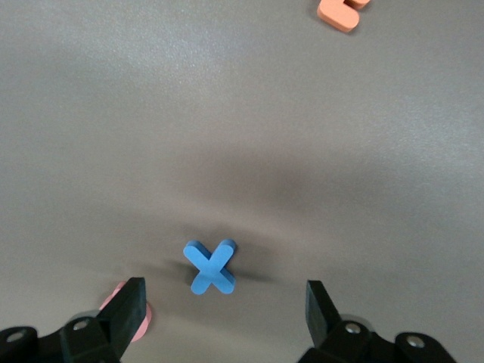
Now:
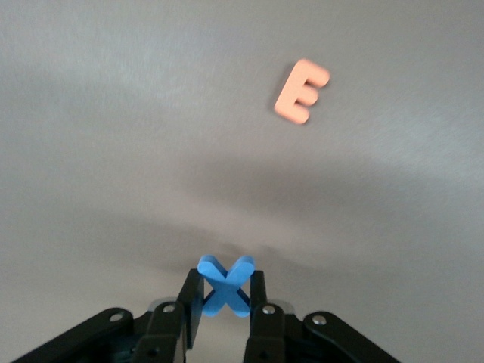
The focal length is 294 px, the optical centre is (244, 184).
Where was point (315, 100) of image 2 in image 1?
[368, 1]
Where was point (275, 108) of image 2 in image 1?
[317, 10]
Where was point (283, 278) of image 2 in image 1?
[311, 225]
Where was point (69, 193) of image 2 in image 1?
[64, 114]
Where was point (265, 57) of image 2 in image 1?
out of view
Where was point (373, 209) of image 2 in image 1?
[425, 145]
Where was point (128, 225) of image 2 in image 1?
[134, 155]
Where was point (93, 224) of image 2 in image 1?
[92, 152]
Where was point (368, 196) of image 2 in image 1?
[420, 128]
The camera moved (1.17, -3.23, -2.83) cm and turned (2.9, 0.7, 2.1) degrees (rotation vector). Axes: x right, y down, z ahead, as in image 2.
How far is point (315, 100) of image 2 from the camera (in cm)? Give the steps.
Same point in image 1: (368, 1)
Lens distortion: small
Corrected for the turn = (368, 1) rotated by (-2.9, -0.7, -2.1) degrees = (354, 18)
Parallax in y = 18 − 100 = -82 px
Pixels from centre = 18 − 184 = -166 px
Depth = (focal length × move down − pixels from centre × move ahead) / parallax = (294 × (-3.23) − (-166) × (-2.83)) / (-82) = (-949.62 − 469.78) / (-82) = -1419.4 / (-82) = 17.3 cm
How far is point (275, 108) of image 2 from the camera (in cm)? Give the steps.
Same point in image 1: (317, 10)
Lens distortion: small
Corrected for the turn = (317, 10) rotated by (-2.9, -0.7, -2.1) degrees = (305, 28)
Parallax in y = 28 − 108 = -80 px
Pixels from centre = 28 − 184 = -156 px
Depth = (focal length × move down − pixels from centre × move ahead) / parallax = (294 × (-3.23) − (-156) × (-2.83)) / (-80) = (-949.62 − 441.48) / (-80) = -1391.1 / (-80) = 17.4 cm
